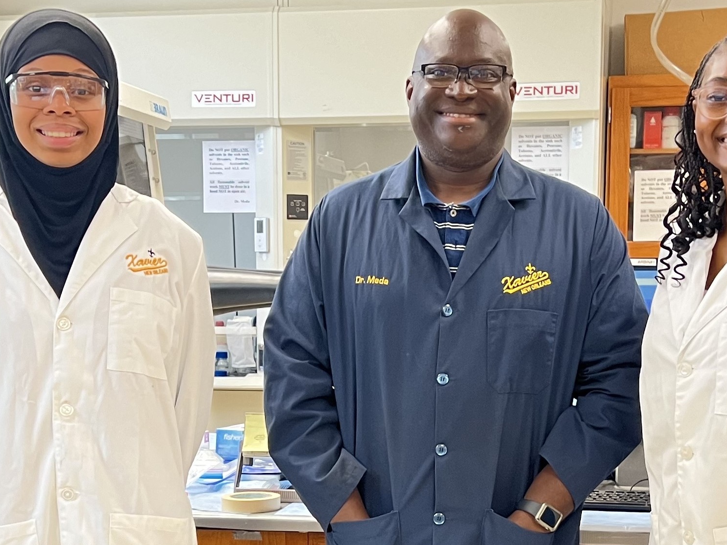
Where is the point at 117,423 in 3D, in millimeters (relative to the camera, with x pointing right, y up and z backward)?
(-313, -193, -1252)

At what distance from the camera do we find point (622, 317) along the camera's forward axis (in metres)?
1.55

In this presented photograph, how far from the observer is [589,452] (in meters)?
1.47

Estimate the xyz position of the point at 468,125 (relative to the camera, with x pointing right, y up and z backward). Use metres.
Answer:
(0.15, 0.21, -1.48)

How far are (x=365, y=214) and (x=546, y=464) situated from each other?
0.46 meters

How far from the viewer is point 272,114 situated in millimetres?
3701

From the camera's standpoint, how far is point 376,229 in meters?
1.56

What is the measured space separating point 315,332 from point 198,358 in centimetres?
23

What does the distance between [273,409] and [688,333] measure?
59 centimetres

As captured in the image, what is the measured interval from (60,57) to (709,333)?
36.6 inches

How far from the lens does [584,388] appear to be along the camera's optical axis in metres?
1.58

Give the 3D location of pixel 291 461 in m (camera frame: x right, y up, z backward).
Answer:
(-0.11, -0.28, -1.50)

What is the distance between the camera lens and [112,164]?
1.38 metres

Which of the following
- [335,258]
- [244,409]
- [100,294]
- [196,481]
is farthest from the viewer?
[244,409]

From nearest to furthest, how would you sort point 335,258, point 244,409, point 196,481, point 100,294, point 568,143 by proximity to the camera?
point 100,294 < point 335,258 < point 196,481 < point 244,409 < point 568,143

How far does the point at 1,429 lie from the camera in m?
1.21

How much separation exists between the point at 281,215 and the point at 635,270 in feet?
5.64

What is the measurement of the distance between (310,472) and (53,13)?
0.75m

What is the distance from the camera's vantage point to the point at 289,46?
3.67 metres

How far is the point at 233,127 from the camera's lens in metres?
3.82

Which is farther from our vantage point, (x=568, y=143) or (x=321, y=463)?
(x=568, y=143)

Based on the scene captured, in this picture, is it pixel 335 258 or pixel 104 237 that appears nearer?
pixel 104 237

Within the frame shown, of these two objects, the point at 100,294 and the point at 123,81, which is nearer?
the point at 100,294
